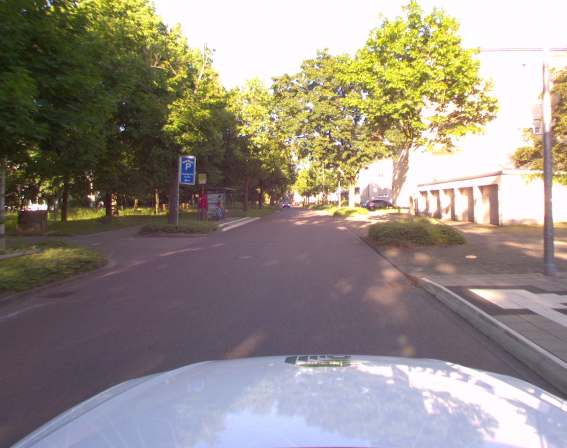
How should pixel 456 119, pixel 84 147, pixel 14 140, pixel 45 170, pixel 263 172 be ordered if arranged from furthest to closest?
pixel 263 172, pixel 45 170, pixel 456 119, pixel 84 147, pixel 14 140

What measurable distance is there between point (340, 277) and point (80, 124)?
653 cm

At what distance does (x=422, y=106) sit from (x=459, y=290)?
291 inches

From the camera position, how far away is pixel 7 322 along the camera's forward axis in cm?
663

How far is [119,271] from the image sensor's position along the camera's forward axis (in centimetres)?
1092

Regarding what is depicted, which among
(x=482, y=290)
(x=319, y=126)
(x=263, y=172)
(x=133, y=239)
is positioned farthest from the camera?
(x=263, y=172)

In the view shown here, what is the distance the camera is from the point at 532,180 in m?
17.3

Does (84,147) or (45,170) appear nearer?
(84,147)

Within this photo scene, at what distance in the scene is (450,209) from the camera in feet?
82.9

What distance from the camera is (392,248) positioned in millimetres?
12317

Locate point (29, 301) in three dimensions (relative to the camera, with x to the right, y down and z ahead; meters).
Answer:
(-4.44, 1.34, 7.62)

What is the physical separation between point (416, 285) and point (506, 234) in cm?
891

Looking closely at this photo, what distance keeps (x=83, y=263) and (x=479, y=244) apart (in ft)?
36.0

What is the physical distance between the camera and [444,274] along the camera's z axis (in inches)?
322

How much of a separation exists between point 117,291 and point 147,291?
59 cm

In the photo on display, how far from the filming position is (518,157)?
999 inches

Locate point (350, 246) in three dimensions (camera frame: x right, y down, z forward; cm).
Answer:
(243, 76, 1437)

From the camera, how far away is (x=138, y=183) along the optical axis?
28.0 metres

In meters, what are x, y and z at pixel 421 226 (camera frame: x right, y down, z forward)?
(4.54, 0.05, 12.94)

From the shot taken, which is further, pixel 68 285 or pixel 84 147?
pixel 84 147

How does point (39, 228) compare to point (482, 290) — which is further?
point (39, 228)

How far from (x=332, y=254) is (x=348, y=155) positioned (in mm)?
27210

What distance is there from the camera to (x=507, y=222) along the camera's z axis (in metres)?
17.4
